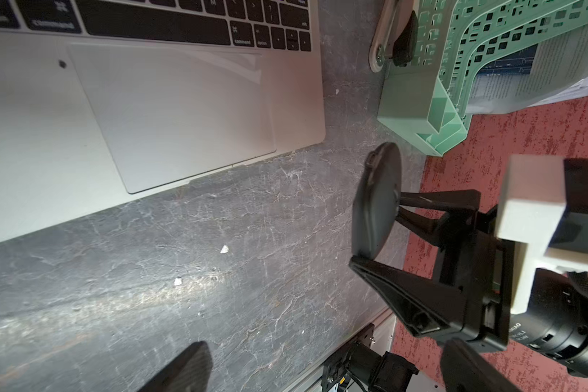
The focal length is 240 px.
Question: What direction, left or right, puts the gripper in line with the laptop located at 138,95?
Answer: left

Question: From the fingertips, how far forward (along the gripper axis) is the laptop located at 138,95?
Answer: roughly 0.119 m

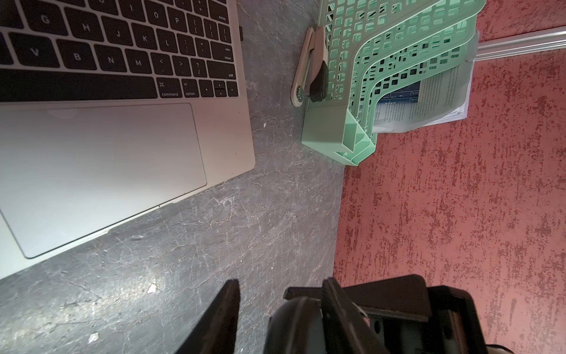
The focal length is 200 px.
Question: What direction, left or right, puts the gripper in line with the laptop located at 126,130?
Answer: left

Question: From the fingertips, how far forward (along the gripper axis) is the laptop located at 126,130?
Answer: roughly 0.101 m

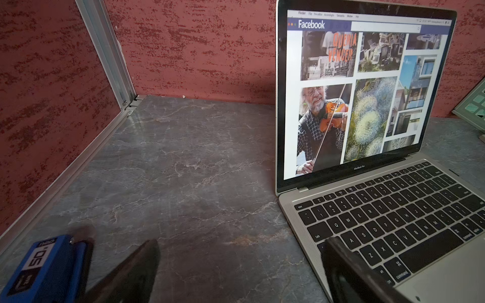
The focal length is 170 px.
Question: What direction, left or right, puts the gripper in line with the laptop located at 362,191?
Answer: right

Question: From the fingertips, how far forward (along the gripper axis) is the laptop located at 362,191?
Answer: roughly 0.131 m

